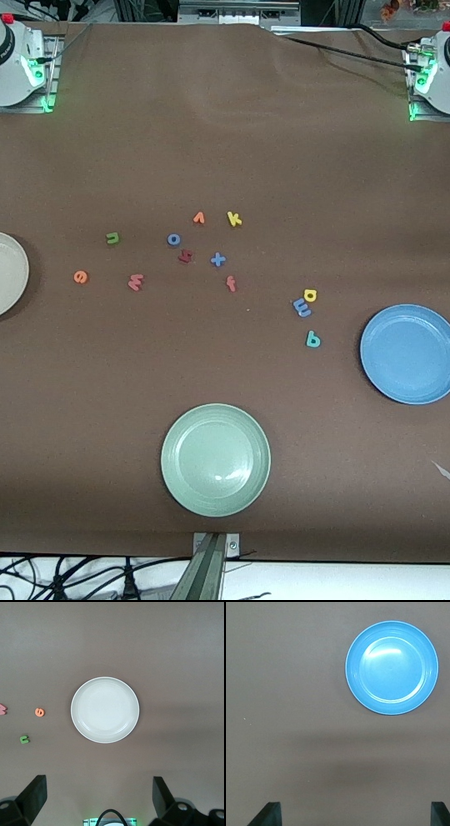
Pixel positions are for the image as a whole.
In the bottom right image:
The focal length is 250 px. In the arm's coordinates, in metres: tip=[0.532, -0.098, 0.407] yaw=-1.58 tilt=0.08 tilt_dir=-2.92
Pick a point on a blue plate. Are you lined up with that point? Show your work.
Blue plate: pixel (392, 668)
Going straight down, the gripper lands at: (364, 709)
Gap right in the picture ≈ 0.060 m
Gap up in the picture ≈ 0.090 m
Picture right, in the arm's axes = (cos(yaw), sin(yaw)) = (cos(-1.58), sin(-1.58)) = (-0.009, -1.000)
Picture up, in the arm's axes = (-sin(yaw), cos(yaw)) = (1.000, -0.009)
Move = gap right × picture right + gap up × picture up = 0.060 × (-0.009, -1.000) + 0.090 × (1.000, -0.009) = (0.089, -0.061) m
New position = tip + move = (0.532, -0.098) + (0.089, -0.061) = (0.621, -0.159) m
Length of the move = √(0.089² + (-0.061)²) = 0.108 m
Lined up (within 0.02 m)? 0.108 ≥ 0.02, so no
